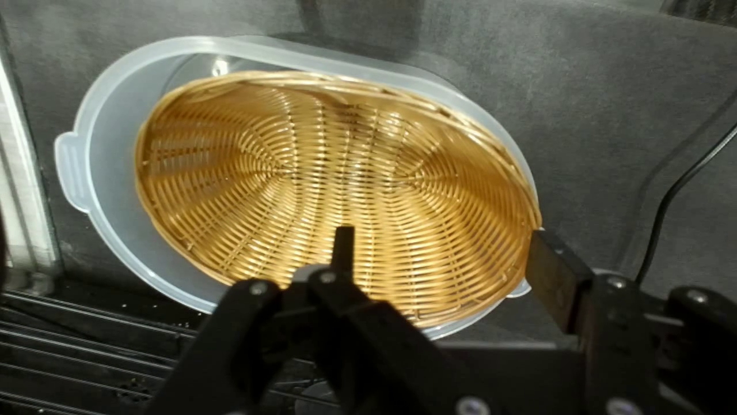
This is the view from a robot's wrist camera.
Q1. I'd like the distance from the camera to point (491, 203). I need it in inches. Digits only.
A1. 10.0

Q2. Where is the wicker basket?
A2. In the clear plastic tub

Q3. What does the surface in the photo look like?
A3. It is a dark grey surface with a slightly mottled look.

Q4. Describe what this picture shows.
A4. A tan oval wicker basket sits in a clear plastic tub on a dark grey surface, with black gripper parts in front, metal bars at the lower left and a black cable on the right.

